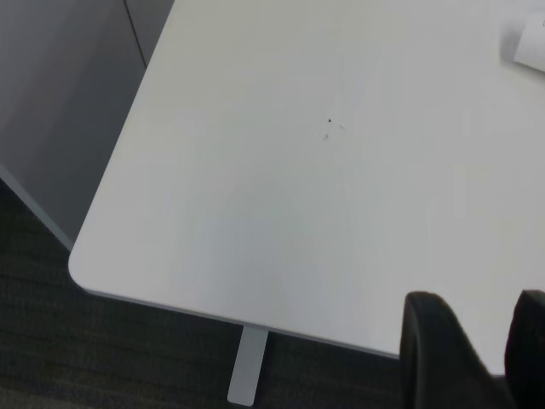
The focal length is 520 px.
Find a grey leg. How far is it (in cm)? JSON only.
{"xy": [244, 378], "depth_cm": 126.0}
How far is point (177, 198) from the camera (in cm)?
52.8
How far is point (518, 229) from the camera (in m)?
0.509
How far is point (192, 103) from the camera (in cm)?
57.9
